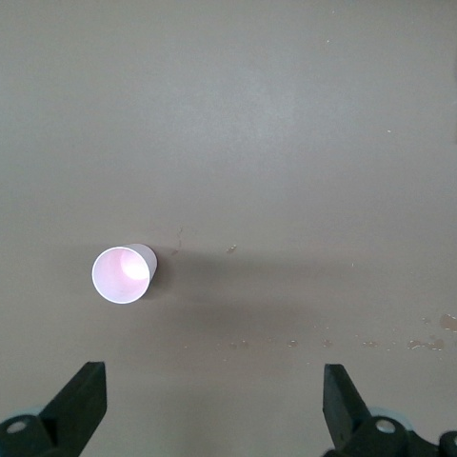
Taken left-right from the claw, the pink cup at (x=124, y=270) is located 6.5 in left.
